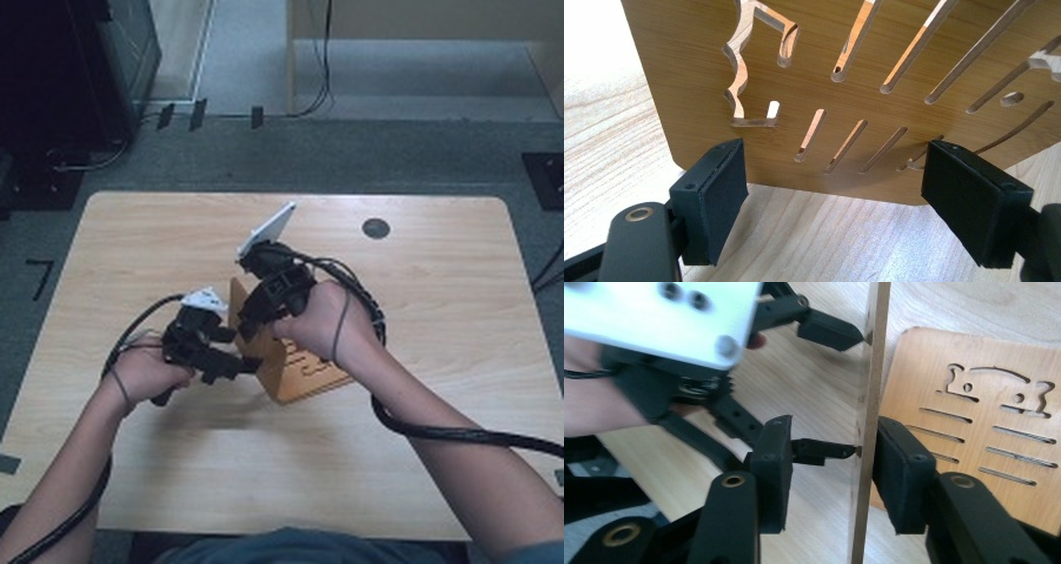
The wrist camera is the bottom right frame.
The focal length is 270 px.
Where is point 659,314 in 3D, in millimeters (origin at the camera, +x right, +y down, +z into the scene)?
(-44, -31, 76)

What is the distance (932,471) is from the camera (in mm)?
69

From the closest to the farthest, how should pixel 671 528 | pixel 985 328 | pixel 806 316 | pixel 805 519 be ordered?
1. pixel 671 528
2. pixel 806 316
3. pixel 985 328
4. pixel 805 519

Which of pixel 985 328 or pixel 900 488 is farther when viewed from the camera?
pixel 985 328

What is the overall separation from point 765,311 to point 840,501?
164mm

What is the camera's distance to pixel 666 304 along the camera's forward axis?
77 mm

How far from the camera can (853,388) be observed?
0.724 ft

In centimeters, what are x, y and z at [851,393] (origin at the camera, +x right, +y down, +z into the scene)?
(3.2, -2.4, 22.2)

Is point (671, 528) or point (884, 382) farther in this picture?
point (884, 382)

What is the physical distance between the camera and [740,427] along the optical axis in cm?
13.7

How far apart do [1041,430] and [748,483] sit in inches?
7.79

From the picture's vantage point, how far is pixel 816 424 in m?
0.234

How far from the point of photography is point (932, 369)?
19.3cm

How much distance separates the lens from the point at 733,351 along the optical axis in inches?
3.24

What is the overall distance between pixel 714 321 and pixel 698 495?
0.825 feet

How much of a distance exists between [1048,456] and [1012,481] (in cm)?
2.6

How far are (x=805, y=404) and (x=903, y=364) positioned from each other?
0.087 m

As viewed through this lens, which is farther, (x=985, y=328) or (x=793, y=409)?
(x=793, y=409)

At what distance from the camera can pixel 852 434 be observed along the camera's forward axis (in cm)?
22.4

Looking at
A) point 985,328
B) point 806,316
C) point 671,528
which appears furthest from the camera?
point 985,328

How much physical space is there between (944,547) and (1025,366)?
0.170m

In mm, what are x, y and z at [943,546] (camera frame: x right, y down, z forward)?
(30, 29, 62)

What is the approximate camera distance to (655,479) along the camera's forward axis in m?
0.311
